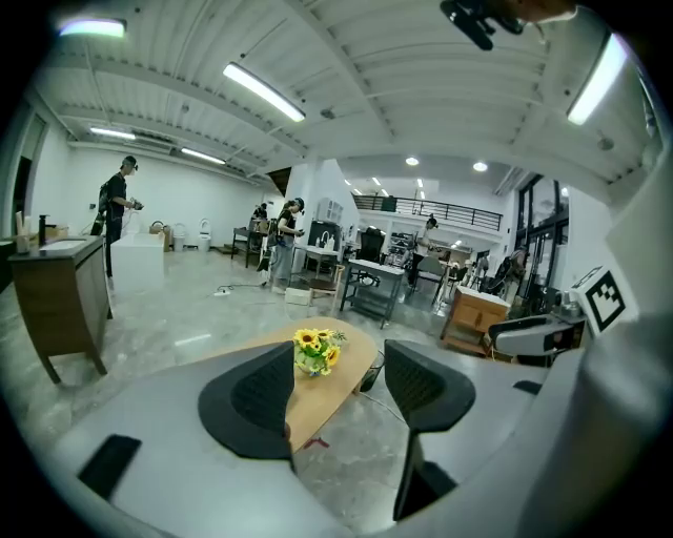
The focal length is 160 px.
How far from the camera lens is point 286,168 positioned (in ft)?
12.801

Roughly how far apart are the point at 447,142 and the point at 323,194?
3.424 m

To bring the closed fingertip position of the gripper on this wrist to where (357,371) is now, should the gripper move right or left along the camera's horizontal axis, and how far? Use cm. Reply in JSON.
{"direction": "right", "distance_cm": 6.4}

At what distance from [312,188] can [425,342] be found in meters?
3.276

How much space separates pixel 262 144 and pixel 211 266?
3005 mm

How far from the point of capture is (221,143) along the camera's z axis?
2707 millimetres

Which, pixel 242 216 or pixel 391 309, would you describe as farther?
pixel 242 216

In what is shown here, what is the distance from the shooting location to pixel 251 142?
110.69 inches

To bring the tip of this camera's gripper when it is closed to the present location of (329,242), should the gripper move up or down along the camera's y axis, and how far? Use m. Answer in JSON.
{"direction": "up", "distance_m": 0.489}

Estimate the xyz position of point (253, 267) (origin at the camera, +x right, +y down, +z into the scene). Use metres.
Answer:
(-2.120, 0.020, 3.575)

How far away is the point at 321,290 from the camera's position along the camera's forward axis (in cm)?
188.5

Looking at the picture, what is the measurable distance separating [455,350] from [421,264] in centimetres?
147.9

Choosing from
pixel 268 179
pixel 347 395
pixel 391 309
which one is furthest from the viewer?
pixel 268 179

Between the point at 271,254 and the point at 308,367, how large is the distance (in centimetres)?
215.8

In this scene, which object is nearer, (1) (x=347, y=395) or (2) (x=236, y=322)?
(1) (x=347, y=395)

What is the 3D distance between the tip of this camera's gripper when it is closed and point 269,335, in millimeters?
788

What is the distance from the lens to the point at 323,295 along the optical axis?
2781 millimetres

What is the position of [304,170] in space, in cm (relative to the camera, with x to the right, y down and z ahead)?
(-86.3, -227.3, 336.1)

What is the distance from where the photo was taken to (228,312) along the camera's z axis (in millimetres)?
1544

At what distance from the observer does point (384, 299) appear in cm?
234.6

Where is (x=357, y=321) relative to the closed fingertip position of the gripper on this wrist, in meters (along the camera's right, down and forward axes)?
(0.212, 0.693, 1.982)

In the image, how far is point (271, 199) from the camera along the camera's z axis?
5.356 meters

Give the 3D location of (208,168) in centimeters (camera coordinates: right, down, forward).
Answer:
(-392.1, -291.6, 342.8)

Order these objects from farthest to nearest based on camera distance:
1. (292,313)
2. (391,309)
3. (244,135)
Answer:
(244,135) > (391,309) > (292,313)

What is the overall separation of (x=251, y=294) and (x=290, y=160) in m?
3.334

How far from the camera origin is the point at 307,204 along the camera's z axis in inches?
116.91

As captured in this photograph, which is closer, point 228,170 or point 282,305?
point 282,305
